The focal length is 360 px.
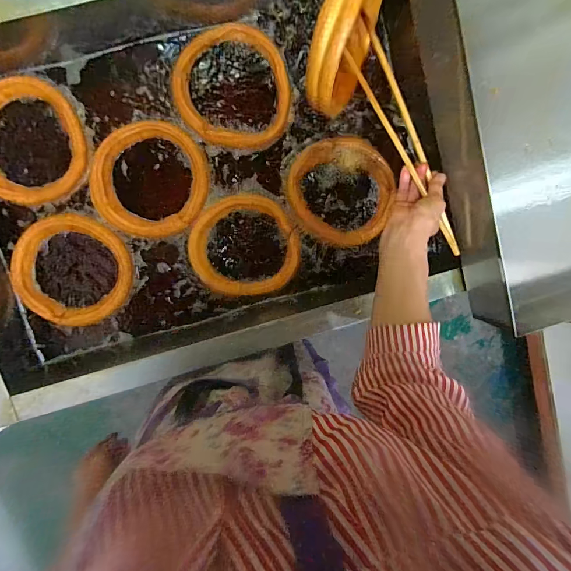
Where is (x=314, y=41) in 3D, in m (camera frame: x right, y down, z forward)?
(0.041, -0.337, 0.492)

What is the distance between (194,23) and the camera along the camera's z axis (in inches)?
22.79

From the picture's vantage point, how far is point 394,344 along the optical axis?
409 millimetres

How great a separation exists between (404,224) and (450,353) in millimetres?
1232

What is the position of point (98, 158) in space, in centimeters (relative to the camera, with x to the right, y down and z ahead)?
(-30.6, -20.8, 58.3)

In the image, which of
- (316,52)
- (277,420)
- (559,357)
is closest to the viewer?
(277,420)

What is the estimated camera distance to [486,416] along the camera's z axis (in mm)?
1445

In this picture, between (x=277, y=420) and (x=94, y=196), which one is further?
(x=94, y=196)

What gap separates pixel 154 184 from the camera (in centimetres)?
61.2

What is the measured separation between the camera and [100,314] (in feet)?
2.055

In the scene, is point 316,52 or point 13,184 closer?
point 316,52

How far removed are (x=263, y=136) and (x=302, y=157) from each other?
7.8 centimetres

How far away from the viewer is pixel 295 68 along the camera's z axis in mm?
597

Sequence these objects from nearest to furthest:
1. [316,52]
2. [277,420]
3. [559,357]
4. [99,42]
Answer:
[277,420] < [316,52] < [99,42] < [559,357]

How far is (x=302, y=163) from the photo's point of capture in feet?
2.009

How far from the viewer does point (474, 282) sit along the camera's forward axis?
1.808ft

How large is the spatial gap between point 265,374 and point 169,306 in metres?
0.241

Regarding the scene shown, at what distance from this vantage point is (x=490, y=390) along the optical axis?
4.688ft

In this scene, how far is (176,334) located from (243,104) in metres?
0.422

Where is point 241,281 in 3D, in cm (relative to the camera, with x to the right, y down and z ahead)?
(-8.0, -0.8, 64.4)

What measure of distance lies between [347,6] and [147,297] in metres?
0.530

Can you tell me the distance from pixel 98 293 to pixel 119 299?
0.038 meters

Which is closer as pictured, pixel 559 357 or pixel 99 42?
pixel 99 42
